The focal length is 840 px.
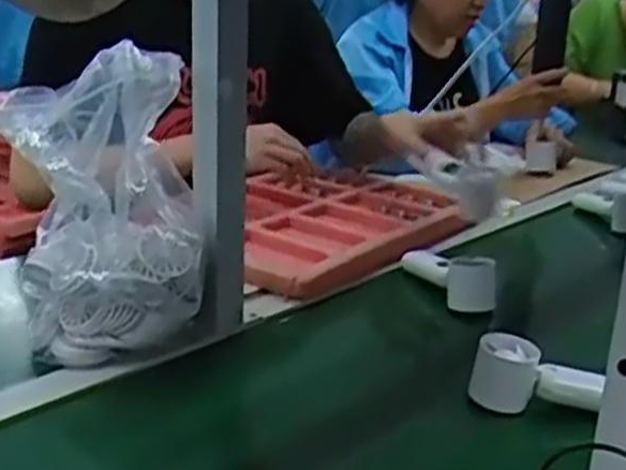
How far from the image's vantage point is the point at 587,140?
215.4 cm

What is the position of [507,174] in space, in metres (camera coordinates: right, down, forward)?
(0.375, -0.117, 1.621)

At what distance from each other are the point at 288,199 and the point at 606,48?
1046 mm

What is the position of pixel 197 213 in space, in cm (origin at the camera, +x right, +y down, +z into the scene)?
(-11.2, -2.1, 82.0)

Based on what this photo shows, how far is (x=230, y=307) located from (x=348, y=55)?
769 millimetres

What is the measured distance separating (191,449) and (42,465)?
0.162m

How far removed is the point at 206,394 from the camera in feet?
3.017

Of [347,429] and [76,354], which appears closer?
[76,354]

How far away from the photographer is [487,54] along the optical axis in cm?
163.8

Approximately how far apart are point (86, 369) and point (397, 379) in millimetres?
430

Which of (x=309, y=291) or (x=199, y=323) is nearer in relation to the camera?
(x=199, y=323)

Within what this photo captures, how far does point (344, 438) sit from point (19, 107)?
58.8cm

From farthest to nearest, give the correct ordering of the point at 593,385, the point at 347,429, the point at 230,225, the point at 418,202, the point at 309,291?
the point at 418,202
the point at 347,429
the point at 309,291
the point at 230,225
the point at 593,385

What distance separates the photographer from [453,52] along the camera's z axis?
1684 millimetres

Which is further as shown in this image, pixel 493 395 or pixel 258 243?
pixel 258 243

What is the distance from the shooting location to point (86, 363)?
2.601 ft

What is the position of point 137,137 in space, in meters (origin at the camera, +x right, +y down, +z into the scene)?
(-0.169, -0.094, 0.815)

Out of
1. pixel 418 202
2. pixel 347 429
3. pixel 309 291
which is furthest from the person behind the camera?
pixel 418 202

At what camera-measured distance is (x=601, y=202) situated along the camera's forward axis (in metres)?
1.348

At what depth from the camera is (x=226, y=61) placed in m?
0.768

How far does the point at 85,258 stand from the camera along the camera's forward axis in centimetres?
77.0

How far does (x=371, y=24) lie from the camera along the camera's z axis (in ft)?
5.146

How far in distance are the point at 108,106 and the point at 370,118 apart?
0.646 metres
